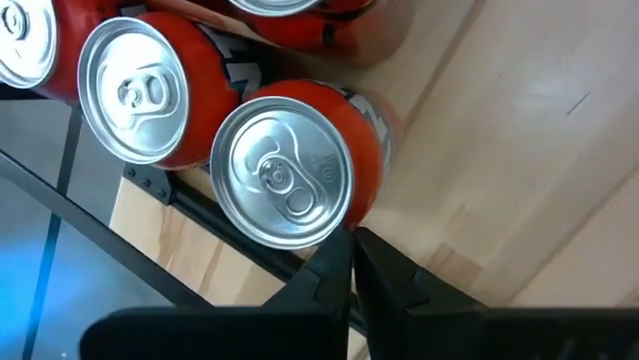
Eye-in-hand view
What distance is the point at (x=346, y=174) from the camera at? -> approximately 10.6 cm
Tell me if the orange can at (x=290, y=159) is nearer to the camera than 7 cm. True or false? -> false
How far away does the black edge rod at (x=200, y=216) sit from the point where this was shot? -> approximately 31.9 cm
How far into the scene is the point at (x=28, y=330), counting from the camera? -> approximately 212.1 cm
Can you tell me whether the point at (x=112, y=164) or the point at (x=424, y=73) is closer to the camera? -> the point at (x=424, y=73)
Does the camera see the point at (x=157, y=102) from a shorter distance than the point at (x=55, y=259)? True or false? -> true
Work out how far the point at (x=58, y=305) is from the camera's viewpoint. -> approximately 195.0 cm
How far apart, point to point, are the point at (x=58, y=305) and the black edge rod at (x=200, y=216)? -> approximately 232.1 cm
